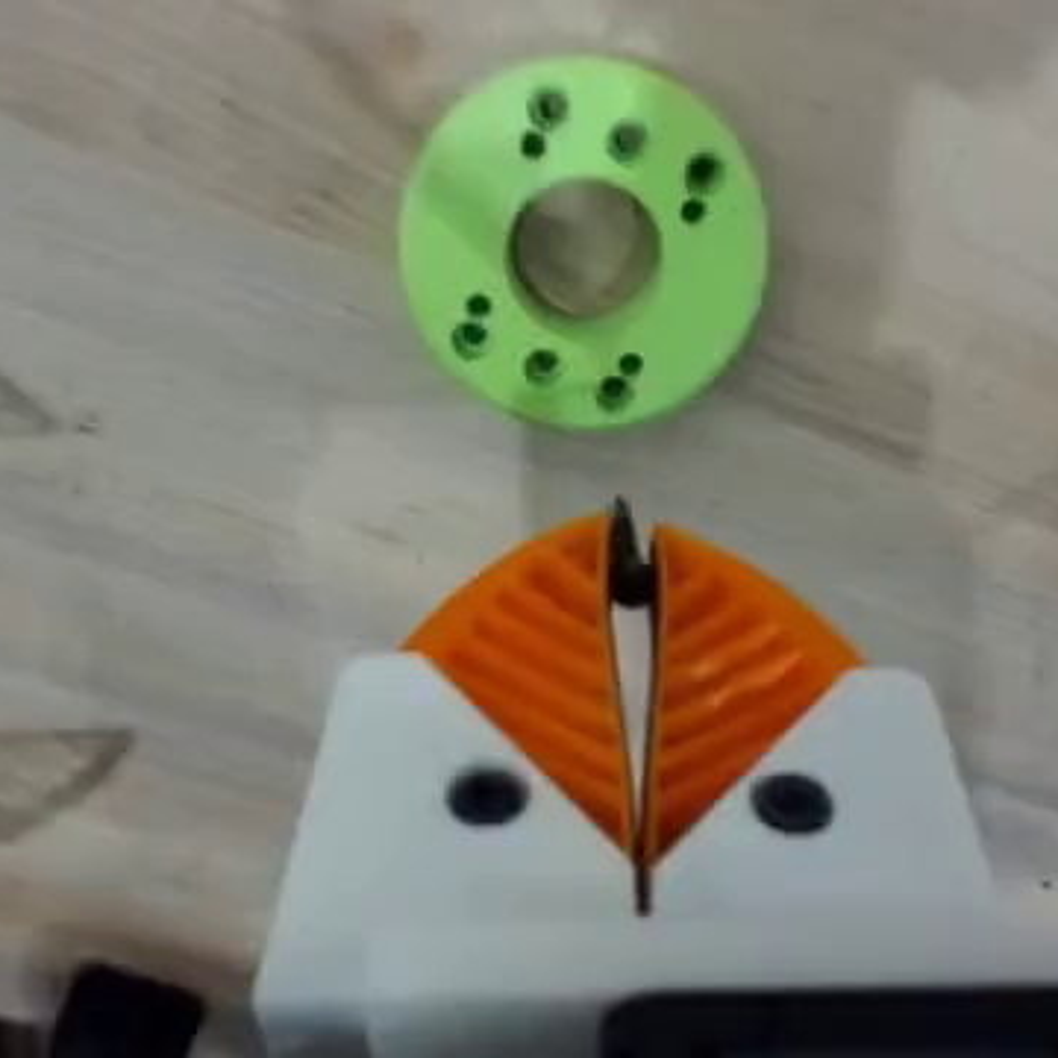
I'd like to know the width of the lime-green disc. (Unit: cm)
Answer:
Maybe 9 centimetres.
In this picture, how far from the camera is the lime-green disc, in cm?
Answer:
The depth is 24 centimetres.
